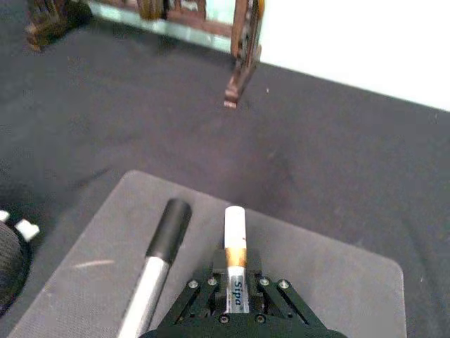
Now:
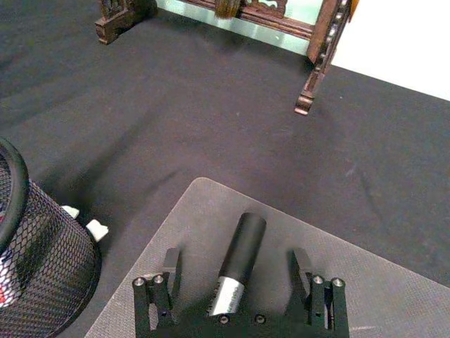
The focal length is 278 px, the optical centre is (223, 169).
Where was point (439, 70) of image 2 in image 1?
[348, 60]
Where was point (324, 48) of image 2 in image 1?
[240, 45]
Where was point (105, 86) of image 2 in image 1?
[38, 93]
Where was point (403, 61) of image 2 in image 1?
[318, 54]
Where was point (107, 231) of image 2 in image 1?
[37, 229]
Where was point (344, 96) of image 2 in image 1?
[270, 89]
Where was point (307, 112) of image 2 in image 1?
[235, 104]
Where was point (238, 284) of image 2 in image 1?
[162, 262]
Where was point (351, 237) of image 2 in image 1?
[272, 212]
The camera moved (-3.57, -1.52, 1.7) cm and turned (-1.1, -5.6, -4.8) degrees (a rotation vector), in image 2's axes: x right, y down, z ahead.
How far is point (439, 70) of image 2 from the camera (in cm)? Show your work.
Match in image 1: (348, 60)
Lens distortion: small
With the camera's turn undone = (348, 60) rotated by (1.1, 5.6, 4.8) degrees = (393, 61)
Shift in x = 393 - 439 = -46 px
Pixels from centre = 393 - 223 = 170 px
Depth = (focal length * move right - pixels from centre * move ahead) / shift = (278 * (-3.57) - 170 * 1.7) / (-46) = (-992.46 - 289) / (-46) = -1281.46 / (-46) = 27.9 cm
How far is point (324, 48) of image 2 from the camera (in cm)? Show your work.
Match in image 1: (240, 45)
Lens distortion: small
With the camera's turn undone = (240, 45) rotated by (1.1, 5.6, 4.8) degrees = (279, 40)
Shift in x = 279 - 324 = -45 px
Pixels from centre = 279 - 223 = 56 px
Depth = (focal length * move right - pixels from centre * move ahead) / shift = (278 * (-3.57) - 56 * 1.7) / (-45) = (-992.46 - 95.2) / (-45) = -1087.66 / (-45) = 24.2 cm
